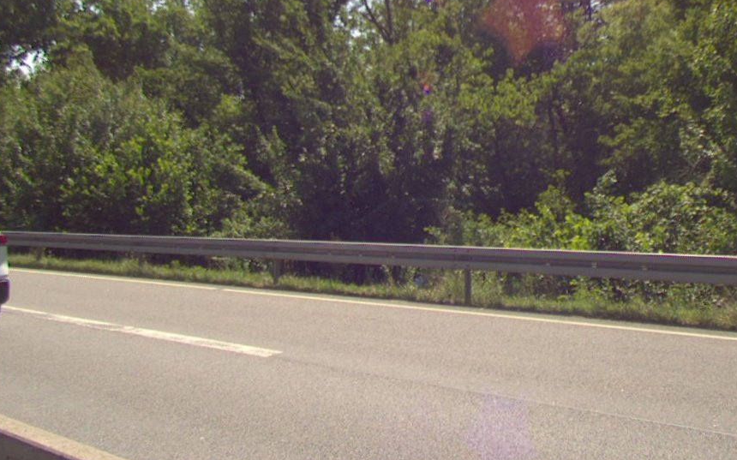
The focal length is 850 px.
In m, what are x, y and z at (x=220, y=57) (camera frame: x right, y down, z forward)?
(-6.44, -7.33, 37.48)

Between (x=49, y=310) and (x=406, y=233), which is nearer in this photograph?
(x=49, y=310)

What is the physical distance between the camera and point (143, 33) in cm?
3606

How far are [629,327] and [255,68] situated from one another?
26.8m

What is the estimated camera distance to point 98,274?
870cm

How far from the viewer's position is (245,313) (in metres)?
11.5

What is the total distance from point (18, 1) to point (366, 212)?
3606cm

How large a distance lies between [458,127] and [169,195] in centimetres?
874

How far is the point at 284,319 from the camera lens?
34.9 ft

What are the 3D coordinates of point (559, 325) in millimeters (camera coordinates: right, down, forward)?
(2176, 1059, 9688)

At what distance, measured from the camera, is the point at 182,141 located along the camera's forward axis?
2913cm

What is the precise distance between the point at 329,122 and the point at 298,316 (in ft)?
23.6

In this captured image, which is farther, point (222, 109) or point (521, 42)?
point (222, 109)

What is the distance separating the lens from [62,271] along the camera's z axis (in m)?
8.25

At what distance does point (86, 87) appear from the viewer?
27.6 meters

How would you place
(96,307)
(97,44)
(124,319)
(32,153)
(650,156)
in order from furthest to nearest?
1. (97,44)
2. (32,153)
3. (650,156)
4. (124,319)
5. (96,307)

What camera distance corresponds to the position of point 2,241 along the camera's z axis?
307 inches

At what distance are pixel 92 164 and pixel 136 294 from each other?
1025 cm

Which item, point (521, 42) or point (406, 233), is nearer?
point (406, 233)

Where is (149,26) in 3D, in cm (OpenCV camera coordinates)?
(-932, -850, 3667)

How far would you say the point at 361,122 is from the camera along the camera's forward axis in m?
18.0

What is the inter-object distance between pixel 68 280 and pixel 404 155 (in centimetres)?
1007

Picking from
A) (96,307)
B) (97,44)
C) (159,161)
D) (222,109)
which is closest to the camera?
(96,307)
